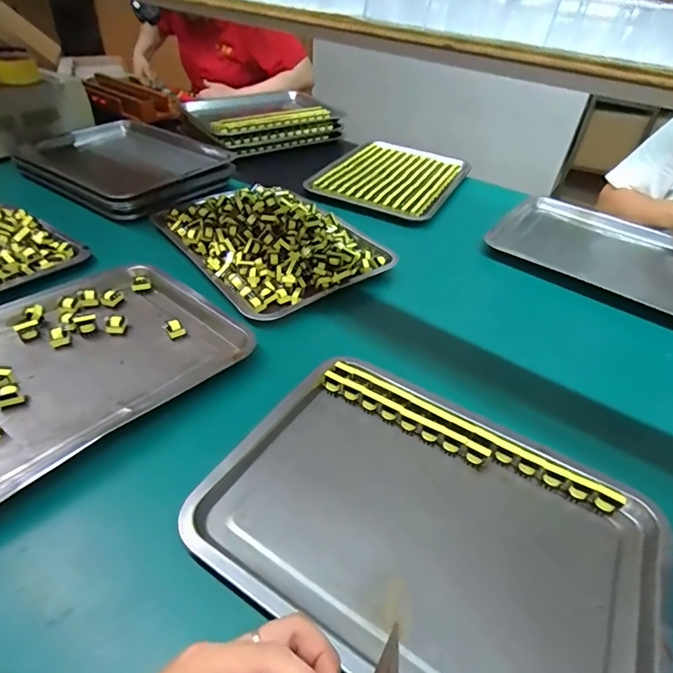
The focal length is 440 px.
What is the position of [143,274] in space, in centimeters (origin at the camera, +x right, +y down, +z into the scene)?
(-28.2, -9.0, 63.6)

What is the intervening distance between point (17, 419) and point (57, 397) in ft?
0.135

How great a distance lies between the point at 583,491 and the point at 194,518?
1.197ft

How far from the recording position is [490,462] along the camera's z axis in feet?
1.513

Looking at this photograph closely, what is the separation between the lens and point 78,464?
398 mm

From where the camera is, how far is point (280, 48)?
1387mm

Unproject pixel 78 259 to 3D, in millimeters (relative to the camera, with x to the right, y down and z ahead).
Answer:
(-398, -119, 672)

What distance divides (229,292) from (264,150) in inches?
24.18

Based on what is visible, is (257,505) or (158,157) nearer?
(257,505)

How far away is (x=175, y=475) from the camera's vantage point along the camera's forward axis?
18.62 inches

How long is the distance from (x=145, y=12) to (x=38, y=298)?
3.543 ft

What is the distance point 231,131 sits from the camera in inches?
39.81

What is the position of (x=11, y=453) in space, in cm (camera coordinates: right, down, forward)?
(-31.2, 11.3, 42.0)

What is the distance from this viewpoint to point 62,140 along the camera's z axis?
0.953 metres

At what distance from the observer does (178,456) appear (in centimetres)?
47.0

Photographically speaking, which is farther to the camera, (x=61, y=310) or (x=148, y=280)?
(x=148, y=280)

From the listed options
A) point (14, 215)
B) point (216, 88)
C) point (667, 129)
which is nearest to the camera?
point (14, 215)

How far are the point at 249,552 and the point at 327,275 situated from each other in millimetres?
404

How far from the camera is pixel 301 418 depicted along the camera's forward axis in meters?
0.477

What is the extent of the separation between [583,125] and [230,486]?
8.595 feet

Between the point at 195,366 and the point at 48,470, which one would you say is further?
the point at 195,366

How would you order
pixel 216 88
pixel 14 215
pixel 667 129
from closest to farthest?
pixel 14 215, pixel 667 129, pixel 216 88

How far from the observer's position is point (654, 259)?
0.909 meters
